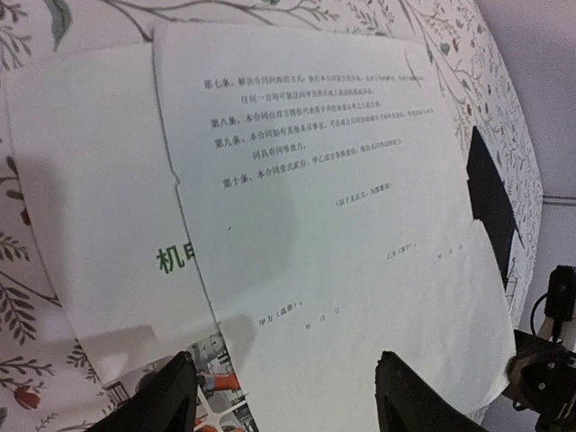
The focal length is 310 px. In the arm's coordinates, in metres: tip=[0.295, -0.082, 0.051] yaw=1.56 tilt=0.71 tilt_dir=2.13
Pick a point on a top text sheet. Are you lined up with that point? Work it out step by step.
Top text sheet: pixel (342, 179)
Where the gripper would land if it went straight down: (222, 319)
Error right in the image ≈ 0.075 m
Error up in the image ≈ 0.066 m
Image right, in the arm's axes = (cos(yaw), sin(yaw)) = (cos(1.56), sin(1.56)) = (0.011, 1.000)
Image up, in the arm's axes = (-sin(yaw), cos(yaw)) = (-1.000, 0.011)
Move = error right · image right + error up · image up = 0.075 · (0.011, 1.000) + 0.066 · (-1.000, 0.011) = (-0.065, 0.076) m
New position = tip + move = (0.295, -0.082) + (-0.065, 0.076) = (0.230, -0.006) m
Length of the move = √((-0.065)² + 0.076²) = 0.100 m
Lined up (within 0.02 m)? 0.100 ≥ 0.02, so no
